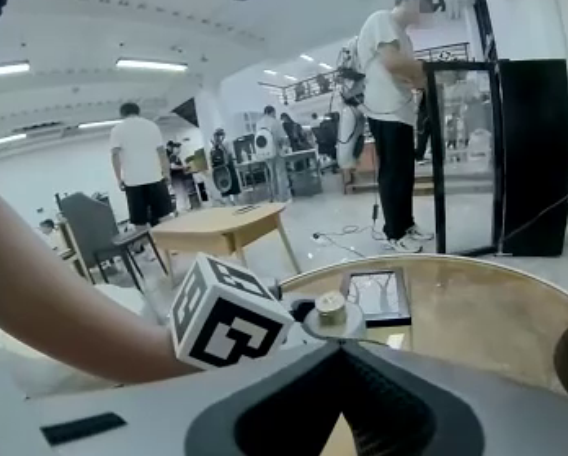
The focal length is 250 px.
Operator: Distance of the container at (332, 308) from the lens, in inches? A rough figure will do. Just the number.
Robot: 10
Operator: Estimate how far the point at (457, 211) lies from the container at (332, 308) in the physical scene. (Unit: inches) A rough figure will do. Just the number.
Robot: 47
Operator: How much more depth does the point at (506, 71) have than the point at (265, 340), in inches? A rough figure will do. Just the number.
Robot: 22
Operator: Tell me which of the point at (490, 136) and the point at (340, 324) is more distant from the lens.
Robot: point at (490, 136)
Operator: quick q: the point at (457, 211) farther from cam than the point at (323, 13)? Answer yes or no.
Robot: no
